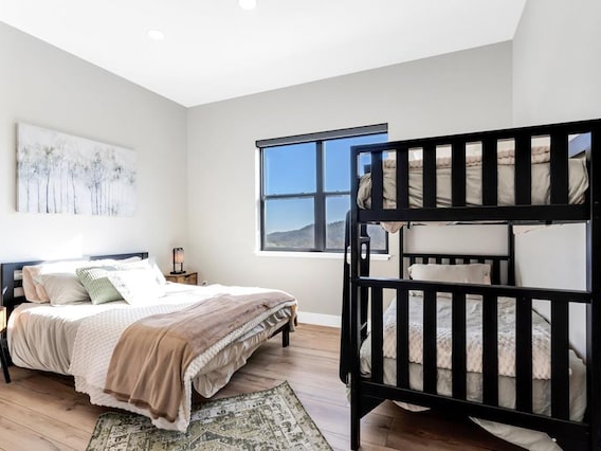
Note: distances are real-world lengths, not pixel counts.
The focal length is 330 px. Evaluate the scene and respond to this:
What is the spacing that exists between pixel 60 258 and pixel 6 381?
3.44ft

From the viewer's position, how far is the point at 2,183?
2.64 m

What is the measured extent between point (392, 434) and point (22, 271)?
3.03 meters

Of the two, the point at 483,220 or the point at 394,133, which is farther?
the point at 394,133

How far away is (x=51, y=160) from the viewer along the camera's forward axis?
9.65 feet

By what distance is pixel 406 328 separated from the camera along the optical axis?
5.34 ft

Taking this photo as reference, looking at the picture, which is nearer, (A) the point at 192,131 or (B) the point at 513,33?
(B) the point at 513,33

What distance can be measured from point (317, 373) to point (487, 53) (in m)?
3.19

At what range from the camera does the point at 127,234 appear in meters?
3.66

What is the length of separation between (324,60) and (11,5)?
98.8 inches

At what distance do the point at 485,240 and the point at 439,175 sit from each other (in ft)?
6.13

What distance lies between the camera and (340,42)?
2.98 m

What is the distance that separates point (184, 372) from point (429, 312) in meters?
1.29

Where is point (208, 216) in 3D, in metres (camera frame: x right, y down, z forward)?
(-1.20, -0.12, 4.36)

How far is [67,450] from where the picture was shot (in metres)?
1.67

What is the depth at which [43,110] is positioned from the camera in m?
2.92

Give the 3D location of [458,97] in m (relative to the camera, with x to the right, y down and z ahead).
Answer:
(1.51, -1.22, 3.14)

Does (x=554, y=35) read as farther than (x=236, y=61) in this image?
No

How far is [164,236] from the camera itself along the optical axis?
13.6 feet

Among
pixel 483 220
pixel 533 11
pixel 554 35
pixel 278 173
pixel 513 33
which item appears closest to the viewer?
pixel 483 220

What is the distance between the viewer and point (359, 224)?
170 cm

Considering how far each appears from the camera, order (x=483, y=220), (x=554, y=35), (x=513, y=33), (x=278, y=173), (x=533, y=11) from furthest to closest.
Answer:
1. (x=278, y=173)
2. (x=513, y=33)
3. (x=533, y=11)
4. (x=554, y=35)
5. (x=483, y=220)

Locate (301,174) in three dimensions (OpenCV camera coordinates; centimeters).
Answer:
(1, -62, 401)
